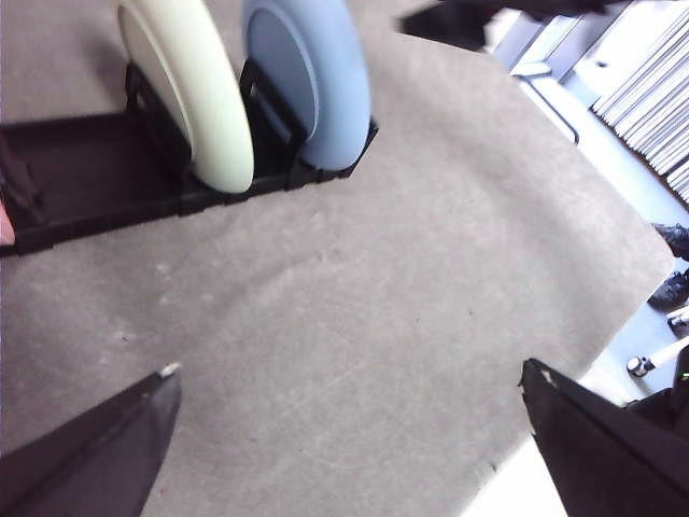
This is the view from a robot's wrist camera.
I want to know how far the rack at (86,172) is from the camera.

418 mm.

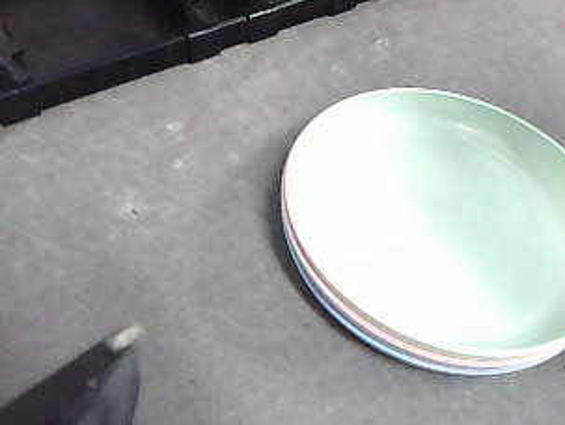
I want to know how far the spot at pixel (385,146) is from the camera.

553 mm.

